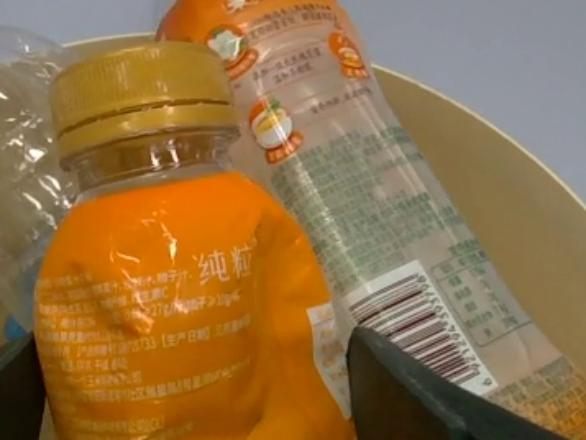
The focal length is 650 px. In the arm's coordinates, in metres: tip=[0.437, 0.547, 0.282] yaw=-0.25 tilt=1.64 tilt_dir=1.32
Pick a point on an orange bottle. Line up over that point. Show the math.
Orange bottle: pixel (184, 439)
Going straight down, the gripper lands at: (197, 348)
Offset right in the picture: about -0.003 m
Offset up in the picture: about -0.031 m
Picture right, in the arm's axes = (cos(yaw), sin(yaw)) = (cos(-0.25), sin(-0.25)) = (0.969, -0.247)
Picture up, in the arm's axes = (-sin(yaw), cos(yaw)) = (0.247, 0.969)
Move = offset right * picture right + offset up * picture up = -0.003 * (0.969, -0.247) + (-0.031) * (0.247, 0.969) = (-0.011, -0.029) m
New position = tip + move = (0.437, 0.547) + (-0.011, -0.029) = (0.426, 0.518) m
Distance to move = sqrt((-0.011)^2 + (-0.029)^2) = 0.031 m
Lined up before moving (within 0.02 m)? 0.031 >= 0.02, so no
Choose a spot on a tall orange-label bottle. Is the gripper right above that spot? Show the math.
Tall orange-label bottle: pixel (348, 178)
Going straight down, the gripper lands at: (197, 348)
Offset right in the picture: about 0.035 m
Offset up in the picture: about 0.036 m
Picture right, in the arm's axes = (cos(yaw), sin(yaw)) = (cos(-0.25), sin(-0.25)) = (0.969, -0.247)
Picture up, in the arm's axes = (-sin(yaw), cos(yaw)) = (0.247, 0.969)
Move = offset right * picture right + offset up * picture up = 0.035 * (0.969, -0.247) + 0.036 * (0.247, 0.969) = (0.043, 0.026) m
New position = tip + move = (0.437, 0.547) + (0.043, 0.026) = (0.480, 0.573) m
Distance to move = sqrt(0.043^2 + 0.026^2) = 0.050 m
Lined up (within 0.02 m)? 0.050 >= 0.02, so no
